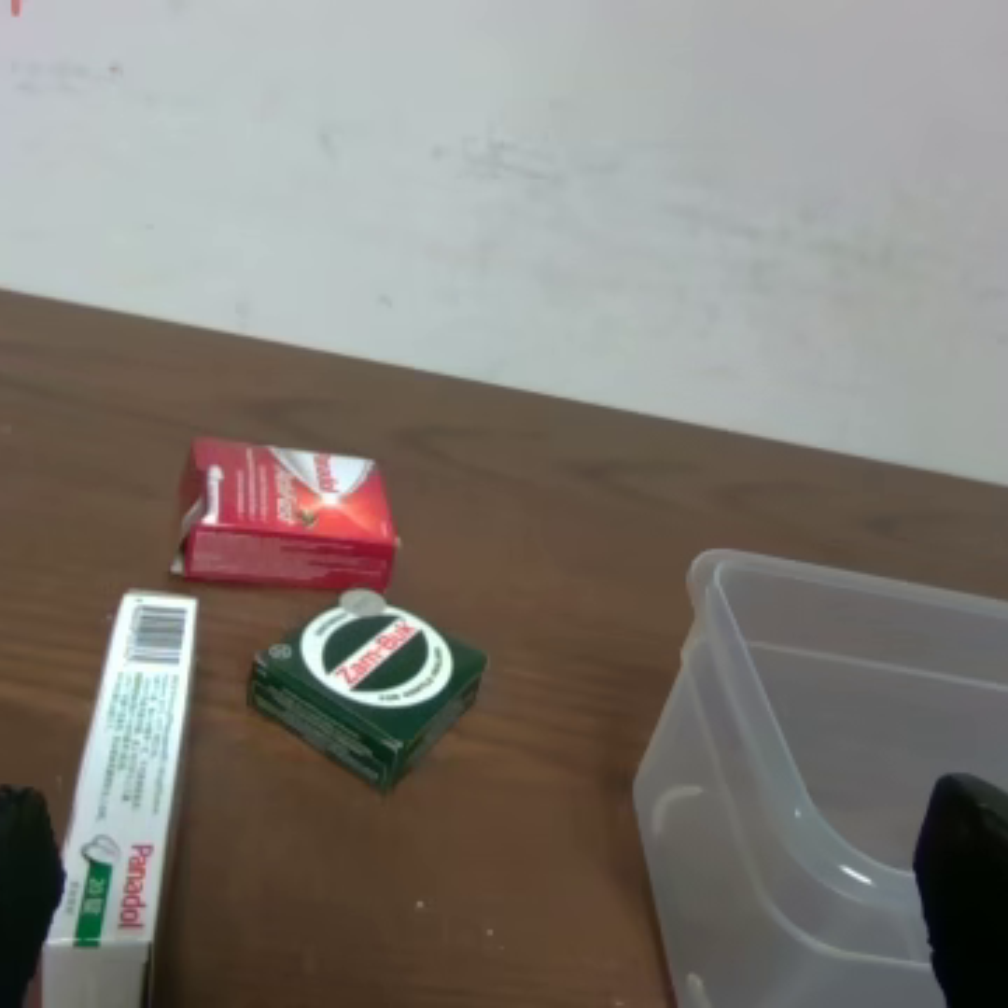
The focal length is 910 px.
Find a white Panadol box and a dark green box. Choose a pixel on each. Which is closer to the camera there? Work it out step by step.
White Panadol box: at (119, 827), depth ~ 22.0 cm
Dark green box: at (368, 681), depth ~ 32.0 cm
Compare the depths: 22.0 < 32.0
Closer to the camera: white Panadol box
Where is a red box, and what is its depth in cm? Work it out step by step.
Pixel: (287, 513)
Opposite edges: (184, 506), (391, 523)
Apparent span = sqrt((391 - 184)**2 + (523 - 506)**2) = 208 px
True span ~ 8.7 cm
Distance from the camera = focal length * true span / apparent span = 910 * 8.7 / 208 = 38.1 cm
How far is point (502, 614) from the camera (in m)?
0.416
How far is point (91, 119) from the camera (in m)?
0.523
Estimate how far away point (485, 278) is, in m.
0.586
